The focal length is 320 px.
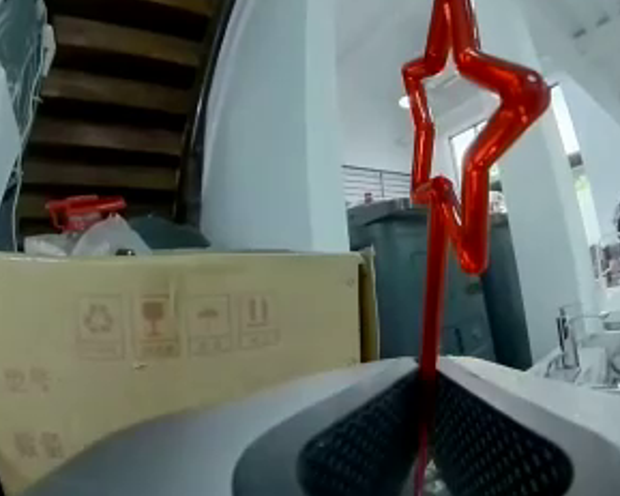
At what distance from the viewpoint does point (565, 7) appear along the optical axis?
1.512 metres

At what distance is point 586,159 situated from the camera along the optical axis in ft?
13.747

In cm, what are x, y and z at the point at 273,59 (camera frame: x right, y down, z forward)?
(-15.9, -63.7, 104.5)

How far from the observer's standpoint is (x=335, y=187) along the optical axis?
787 millimetres

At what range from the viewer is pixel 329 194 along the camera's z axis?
0.776 meters

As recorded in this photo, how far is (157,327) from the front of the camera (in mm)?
386

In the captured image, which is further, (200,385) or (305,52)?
(305,52)

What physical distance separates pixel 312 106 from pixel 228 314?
0.580 meters

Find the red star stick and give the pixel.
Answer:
(470,127)

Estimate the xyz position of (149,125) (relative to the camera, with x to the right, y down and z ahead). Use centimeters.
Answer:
(-98.5, -67.7, 188.9)

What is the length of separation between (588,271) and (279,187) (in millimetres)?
1154

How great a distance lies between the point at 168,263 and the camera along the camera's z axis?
1.280 ft

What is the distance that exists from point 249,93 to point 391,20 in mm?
4201

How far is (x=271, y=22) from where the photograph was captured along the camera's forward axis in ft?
3.682

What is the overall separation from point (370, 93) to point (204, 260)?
695.8 centimetres

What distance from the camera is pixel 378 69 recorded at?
5.618 m

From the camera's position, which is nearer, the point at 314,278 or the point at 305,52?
the point at 314,278

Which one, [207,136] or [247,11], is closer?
[247,11]
